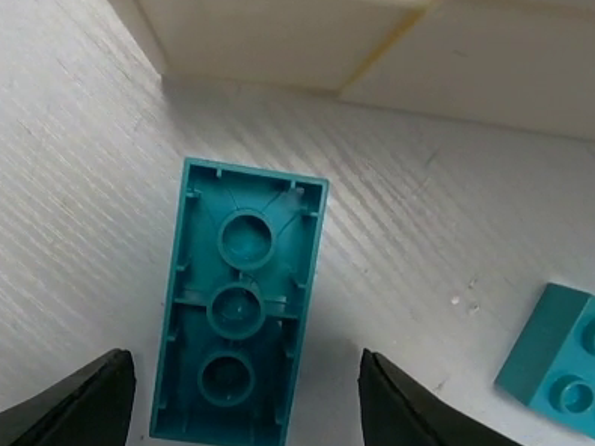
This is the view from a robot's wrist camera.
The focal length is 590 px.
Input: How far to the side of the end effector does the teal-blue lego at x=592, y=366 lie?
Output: Right: 8.5 cm.
